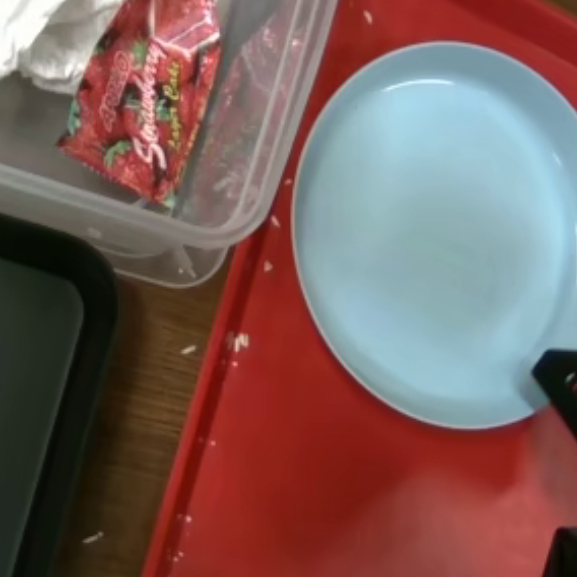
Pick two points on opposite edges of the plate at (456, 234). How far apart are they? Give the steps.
Real size: about 18.7 cm
Opposite edges: (457, 43), (457, 427)
Apparent size = 427 - 43 = 384 px
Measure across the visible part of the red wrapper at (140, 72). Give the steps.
Real size: about 5.1 cm
Opposite edges: (92, 58), (209, 94)
Apparent size = sqrt((209 - 92)^2 + (94 - 58)^2) = 122 px
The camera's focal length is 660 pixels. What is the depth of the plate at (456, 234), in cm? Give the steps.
Depth = focal length * real size / apparent size = 660 * 18.7 / 384 = 32.1 cm
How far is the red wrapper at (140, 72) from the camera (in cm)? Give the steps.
Depth = focal length * real size / apparent size = 660 * 5.1 / 122 = 27.6 cm
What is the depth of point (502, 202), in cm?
34.0
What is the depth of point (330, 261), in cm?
31.1
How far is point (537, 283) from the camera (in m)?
0.345
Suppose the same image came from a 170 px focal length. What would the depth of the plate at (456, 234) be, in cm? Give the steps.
Depth = focal length * real size / apparent size = 170 * 18.7 / 384 = 8.3 cm
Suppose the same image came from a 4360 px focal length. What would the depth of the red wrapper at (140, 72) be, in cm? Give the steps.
Depth = focal length * real size / apparent size = 4360 * 5.1 / 122 = 182.3 cm
